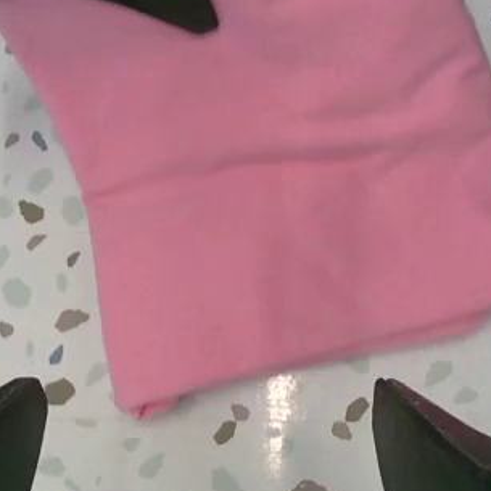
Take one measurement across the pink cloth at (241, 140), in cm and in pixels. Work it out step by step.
Actual size ≈ 21.2 cm
Edge pixels: (83, 192), (486, 60)
Apparent size = √((486 - 83)² + (192 - 60)²) = 424 px
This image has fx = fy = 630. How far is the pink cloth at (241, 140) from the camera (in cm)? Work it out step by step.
Distance from the camera = focal length × actual size / apparent size = 630 × 21.2 / 424 = 31.5 cm
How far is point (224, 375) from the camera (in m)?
0.310
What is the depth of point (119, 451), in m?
0.329
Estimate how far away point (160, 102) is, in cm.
31.4
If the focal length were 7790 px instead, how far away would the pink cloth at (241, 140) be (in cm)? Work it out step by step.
Distance from the camera = focal length × actual size / apparent size = 7790 × 21.2 / 424 = 389.5 cm
